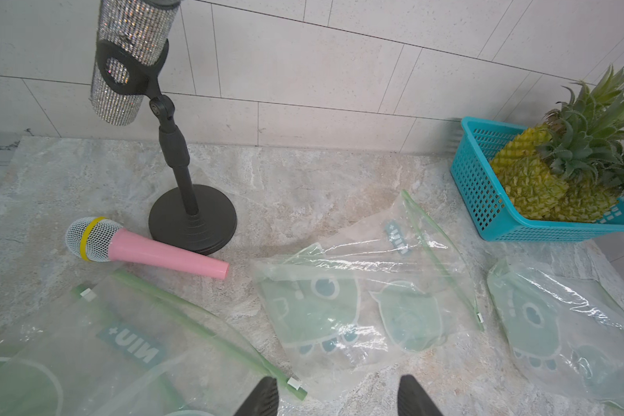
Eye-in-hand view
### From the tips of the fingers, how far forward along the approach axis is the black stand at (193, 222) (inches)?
10.5 inches

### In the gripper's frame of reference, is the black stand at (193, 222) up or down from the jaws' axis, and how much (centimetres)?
6.0 centimetres down

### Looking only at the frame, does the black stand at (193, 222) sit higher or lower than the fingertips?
Higher

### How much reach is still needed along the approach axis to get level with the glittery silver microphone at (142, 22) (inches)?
6.3 inches

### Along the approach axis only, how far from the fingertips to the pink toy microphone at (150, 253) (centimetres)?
20.8 centimetres

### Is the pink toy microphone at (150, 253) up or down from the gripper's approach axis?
Down

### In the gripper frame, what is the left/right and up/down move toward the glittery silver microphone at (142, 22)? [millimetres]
135 millimetres to the left and 129 millimetres up

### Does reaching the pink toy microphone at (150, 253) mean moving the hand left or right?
Left

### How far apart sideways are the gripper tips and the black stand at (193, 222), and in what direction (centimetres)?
20.2 centimetres to the left

